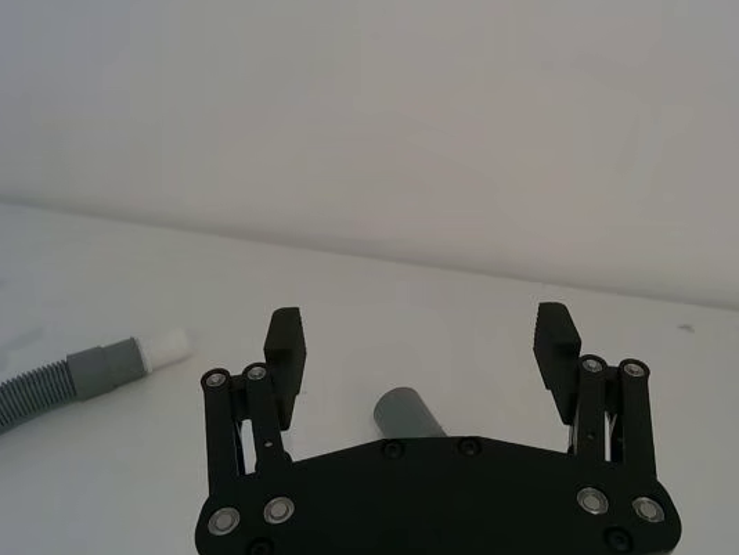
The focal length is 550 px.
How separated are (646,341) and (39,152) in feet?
1.682

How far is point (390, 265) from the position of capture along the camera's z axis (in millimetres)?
414

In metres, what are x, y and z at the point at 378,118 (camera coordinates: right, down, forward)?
(0.007, -0.111, 0.375)

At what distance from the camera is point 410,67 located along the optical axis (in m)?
0.348

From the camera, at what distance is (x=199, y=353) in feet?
1.105

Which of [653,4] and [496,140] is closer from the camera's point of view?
[653,4]

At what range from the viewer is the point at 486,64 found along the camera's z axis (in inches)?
13.05

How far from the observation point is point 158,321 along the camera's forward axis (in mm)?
364

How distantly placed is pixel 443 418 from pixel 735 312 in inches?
9.23

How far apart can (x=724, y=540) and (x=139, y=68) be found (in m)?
0.465

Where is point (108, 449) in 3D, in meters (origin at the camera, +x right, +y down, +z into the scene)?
(-0.129, 0.085, 0.278)

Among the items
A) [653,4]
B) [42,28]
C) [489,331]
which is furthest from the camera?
[42,28]

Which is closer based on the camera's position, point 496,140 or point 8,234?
point 496,140

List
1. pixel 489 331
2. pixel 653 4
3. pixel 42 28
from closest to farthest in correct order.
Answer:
pixel 653 4
pixel 489 331
pixel 42 28

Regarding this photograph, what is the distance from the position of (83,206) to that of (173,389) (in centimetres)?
27.6

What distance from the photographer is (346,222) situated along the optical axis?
0.431 meters

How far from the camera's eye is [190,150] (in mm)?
440

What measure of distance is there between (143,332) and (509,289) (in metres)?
0.249

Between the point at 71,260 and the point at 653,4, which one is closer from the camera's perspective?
the point at 653,4

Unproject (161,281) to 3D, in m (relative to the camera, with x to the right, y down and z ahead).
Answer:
(-0.151, 0.003, 0.403)

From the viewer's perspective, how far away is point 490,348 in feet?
1.111

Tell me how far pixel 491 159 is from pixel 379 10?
12.0 cm

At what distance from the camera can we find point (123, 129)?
1.467ft
